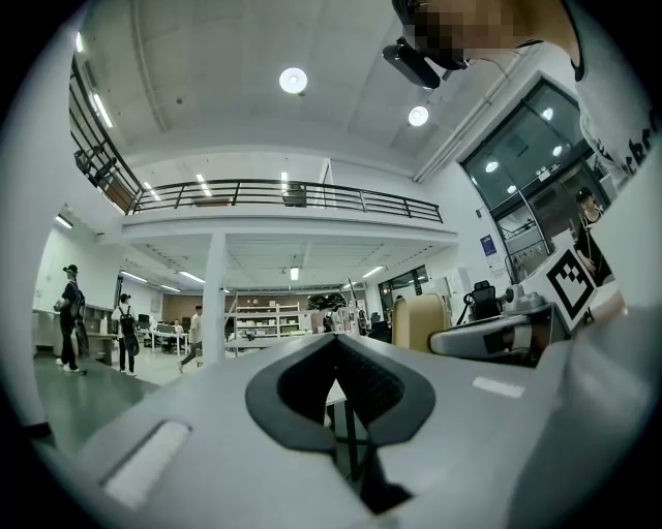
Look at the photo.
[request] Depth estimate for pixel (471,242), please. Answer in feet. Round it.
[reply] approx. 10 ft
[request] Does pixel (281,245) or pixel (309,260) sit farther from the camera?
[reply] pixel (309,260)
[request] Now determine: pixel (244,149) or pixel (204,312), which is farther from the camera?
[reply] pixel (244,149)
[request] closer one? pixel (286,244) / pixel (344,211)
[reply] pixel (344,211)
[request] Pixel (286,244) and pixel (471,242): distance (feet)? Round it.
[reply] approx. 14 ft
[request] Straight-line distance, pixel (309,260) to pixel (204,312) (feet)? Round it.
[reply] approx. 9 ft
